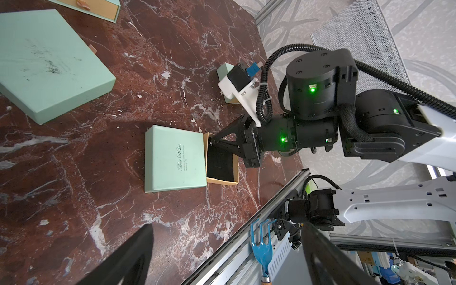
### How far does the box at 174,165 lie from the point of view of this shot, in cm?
24.7 cm

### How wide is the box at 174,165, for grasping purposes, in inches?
3.8 in

